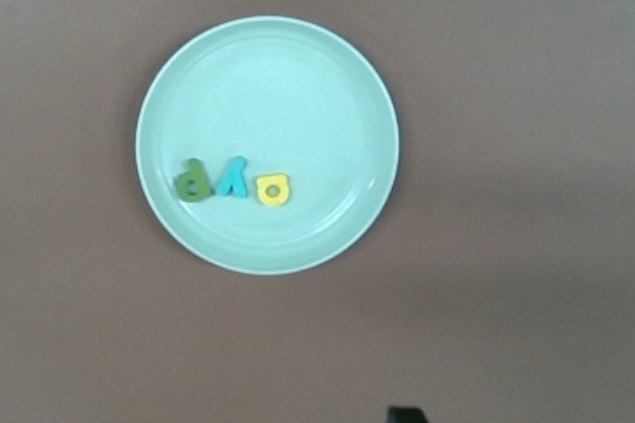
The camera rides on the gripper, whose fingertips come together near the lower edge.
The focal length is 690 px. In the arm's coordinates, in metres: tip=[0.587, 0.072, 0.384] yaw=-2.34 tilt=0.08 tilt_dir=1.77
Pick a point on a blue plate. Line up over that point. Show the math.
Blue plate: pixel (265, 90)
Spot straight below the gripper: (239, 163)
Error right in the image ≈ 0.021 m
Error up in the image ≈ 0.058 m
Image right, in the arm's axes = (cos(yaw), sin(yaw)) = (cos(-2.34), sin(-2.34)) = (-0.696, -0.718)
Image up, in the arm's axes = (-sin(yaw), cos(yaw)) = (0.718, -0.696)
Move = error right × image right + error up × image up = 0.021 × (-0.696, -0.718) + 0.058 × (0.718, -0.696) = (0.027, -0.055) m
Target = tip + move = (0.587, 0.072) + (0.027, -0.055) = (0.614, 0.017) m
Length of the move = √(0.027² + (-0.055)²) = 0.061 m
Already lined up (within 0.02 m)? 0.061 ≥ 0.02, so no
